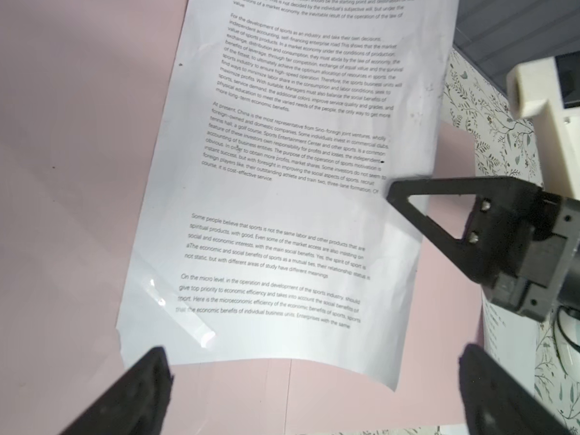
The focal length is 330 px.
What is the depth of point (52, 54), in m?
0.207
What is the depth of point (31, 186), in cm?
18.7
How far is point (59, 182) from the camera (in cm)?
19.5
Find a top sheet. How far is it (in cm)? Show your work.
Location: (272, 265)
Edges: (159, 134), (418, 175)
Apparent span = √((418 − 159)² + (175 − 134)²) = 262 px
Real span ≈ 19.2 cm
Depth = focal length × real span / apparent span = 330 × 19.2 / 262 = 24.2 cm
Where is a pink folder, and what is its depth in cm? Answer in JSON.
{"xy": [5, 108], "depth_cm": 18.7}
